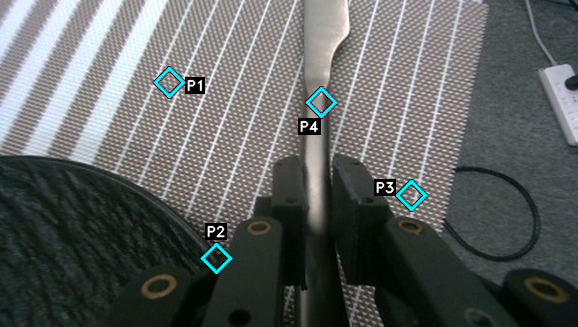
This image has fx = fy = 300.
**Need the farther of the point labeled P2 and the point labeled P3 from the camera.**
the point labeled P3

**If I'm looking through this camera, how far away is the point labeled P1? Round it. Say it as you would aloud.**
fourteen centimetres

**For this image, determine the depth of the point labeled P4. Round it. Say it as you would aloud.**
eleven centimetres

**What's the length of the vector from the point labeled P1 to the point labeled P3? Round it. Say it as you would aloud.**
twelve centimetres

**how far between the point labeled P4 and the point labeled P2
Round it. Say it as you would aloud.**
seven centimetres

